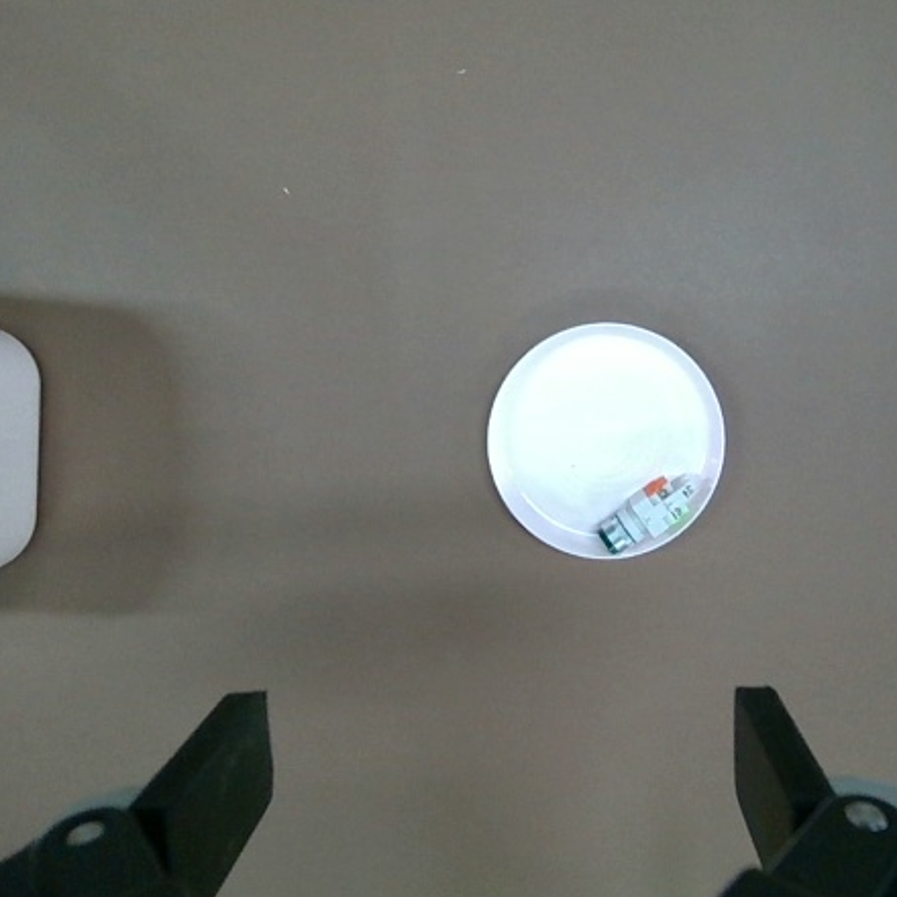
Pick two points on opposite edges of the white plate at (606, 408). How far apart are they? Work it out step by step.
True size ≈ 18.5 cm
Opposite edges: (488, 441), (724, 441)
Size in pixels = 724 - 488 = 236 px
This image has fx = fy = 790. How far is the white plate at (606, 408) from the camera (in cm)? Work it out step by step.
Distance = focal length · true size / size in pixels = 790 · 18.5 / 236 = 61.9 cm
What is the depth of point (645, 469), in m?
0.63
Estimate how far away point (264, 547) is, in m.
0.65
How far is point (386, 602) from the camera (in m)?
0.65
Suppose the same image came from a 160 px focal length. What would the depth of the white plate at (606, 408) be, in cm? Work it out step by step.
Distance = focal length · true size / size in pixels = 160 · 18.5 / 236 = 12.5 cm
